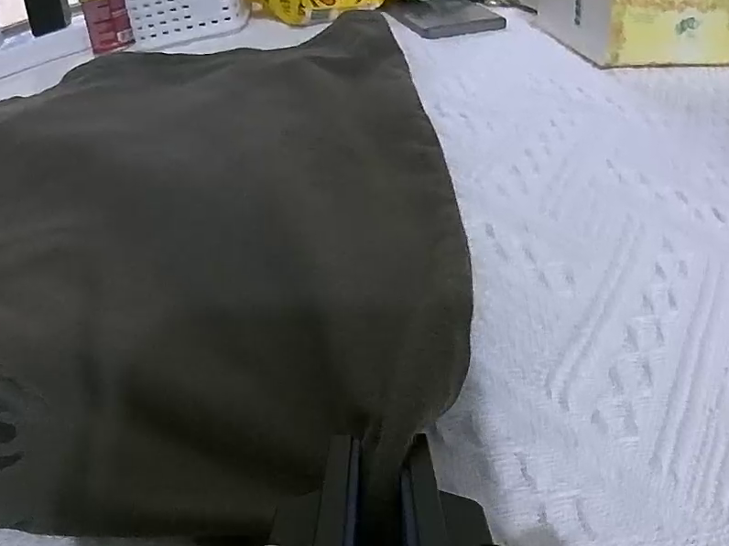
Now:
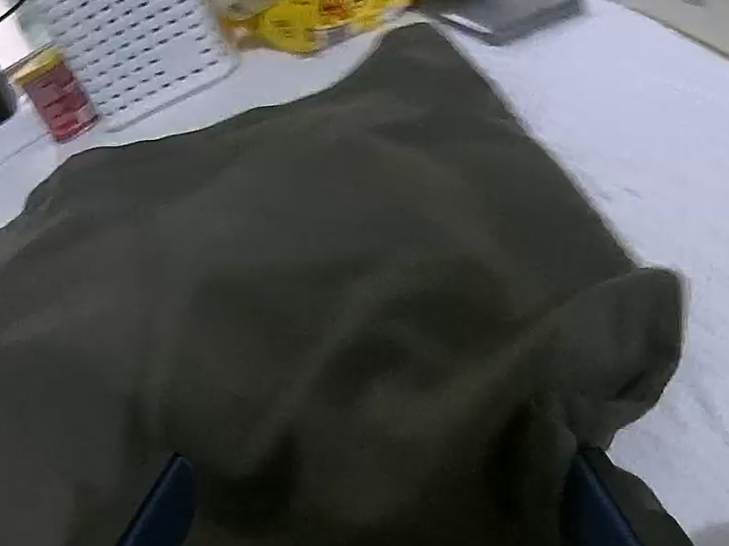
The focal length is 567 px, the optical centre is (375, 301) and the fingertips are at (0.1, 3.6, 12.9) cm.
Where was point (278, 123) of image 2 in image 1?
[256, 53]
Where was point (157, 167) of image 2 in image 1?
[162, 68]
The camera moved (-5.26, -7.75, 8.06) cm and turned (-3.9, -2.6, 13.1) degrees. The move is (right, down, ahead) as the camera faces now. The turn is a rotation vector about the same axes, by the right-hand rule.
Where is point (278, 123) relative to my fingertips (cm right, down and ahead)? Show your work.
Match in image 1: (256, 53)
Lens distortion: too large to triangulate
Depth ≈ 23.2 cm
Right of the camera ≈ -4.1 cm
Down from the camera ≈ -7.7 cm
From the fingertips = (right, down, depth) − fingertips = (-4.1, -7.7, 23.2) − (0.1, 3.6, 12.9) = (-4.2, -11.3, 10.3) cm
If I closed now, would that point be between the fingertips? no
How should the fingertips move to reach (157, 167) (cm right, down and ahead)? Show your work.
Match in image 1: (162, 68)
Lens distortion: too large to triangulate
Depth ≈ 23.7 cm
Right of the camera ≈ -9.8 cm
Down from the camera ≈ -6.0 cm
From the fingertips = (right, down, depth) − fingertips = (-9.8, -6.0, 23.7) − (0.1, 3.6, 12.9) = (-9.9, -9.6, 10.8) cm
If I closed now, would that point be between the fingertips? no
